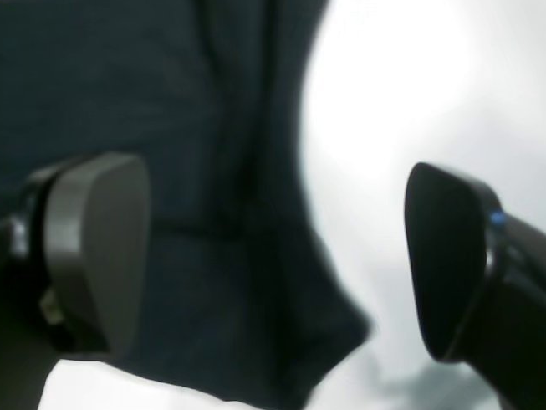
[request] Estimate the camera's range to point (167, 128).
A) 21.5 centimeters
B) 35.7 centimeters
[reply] A
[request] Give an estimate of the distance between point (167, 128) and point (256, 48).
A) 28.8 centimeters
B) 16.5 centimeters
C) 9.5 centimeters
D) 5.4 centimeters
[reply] D
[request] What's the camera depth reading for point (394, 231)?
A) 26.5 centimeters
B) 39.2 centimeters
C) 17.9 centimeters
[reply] C
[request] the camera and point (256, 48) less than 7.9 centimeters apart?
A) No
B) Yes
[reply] A
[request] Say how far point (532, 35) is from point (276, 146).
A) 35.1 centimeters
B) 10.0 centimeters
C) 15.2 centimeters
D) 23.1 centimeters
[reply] B
